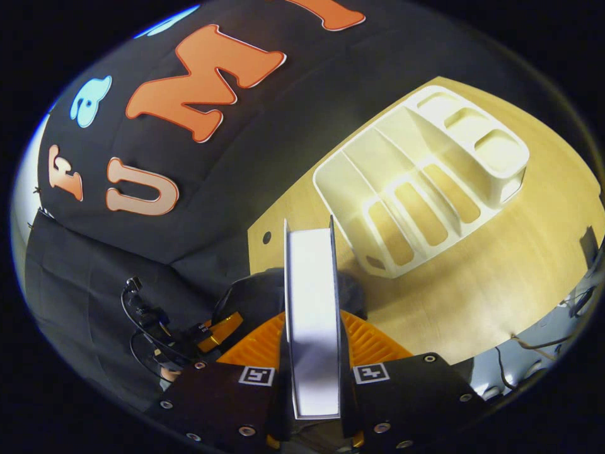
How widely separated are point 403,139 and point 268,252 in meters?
0.623

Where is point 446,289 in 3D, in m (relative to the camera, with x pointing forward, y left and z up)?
(0.279, -0.258, -0.126)

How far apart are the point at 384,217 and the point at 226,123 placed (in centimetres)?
50.2

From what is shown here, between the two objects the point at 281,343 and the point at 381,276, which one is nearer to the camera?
the point at 281,343

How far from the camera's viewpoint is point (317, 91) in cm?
44.8

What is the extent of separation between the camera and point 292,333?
0.357 feet

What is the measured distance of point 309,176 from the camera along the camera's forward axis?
737 mm

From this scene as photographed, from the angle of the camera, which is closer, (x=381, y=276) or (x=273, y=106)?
(x=381, y=276)

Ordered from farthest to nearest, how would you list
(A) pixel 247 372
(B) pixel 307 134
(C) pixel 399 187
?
(B) pixel 307 134, (C) pixel 399 187, (A) pixel 247 372

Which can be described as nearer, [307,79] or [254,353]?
[254,353]

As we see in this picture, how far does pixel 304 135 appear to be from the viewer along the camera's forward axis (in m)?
0.595

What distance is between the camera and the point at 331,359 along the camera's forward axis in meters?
0.099

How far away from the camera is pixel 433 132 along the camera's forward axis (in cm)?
26.8

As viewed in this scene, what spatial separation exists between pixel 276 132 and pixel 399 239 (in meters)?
0.484

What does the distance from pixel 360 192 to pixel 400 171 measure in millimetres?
111

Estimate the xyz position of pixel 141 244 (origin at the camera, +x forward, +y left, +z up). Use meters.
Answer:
(0.781, 0.816, -0.092)

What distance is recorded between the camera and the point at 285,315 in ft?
0.435

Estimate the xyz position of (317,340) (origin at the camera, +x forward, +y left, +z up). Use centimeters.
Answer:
(10.5, -0.9, -7.9)

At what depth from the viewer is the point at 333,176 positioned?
0.396 meters

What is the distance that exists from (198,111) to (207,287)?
0.991 metres

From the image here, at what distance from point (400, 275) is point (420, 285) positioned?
5.0 centimetres

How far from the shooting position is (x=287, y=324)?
11.0cm

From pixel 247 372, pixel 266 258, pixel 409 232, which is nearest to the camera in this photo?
pixel 247 372
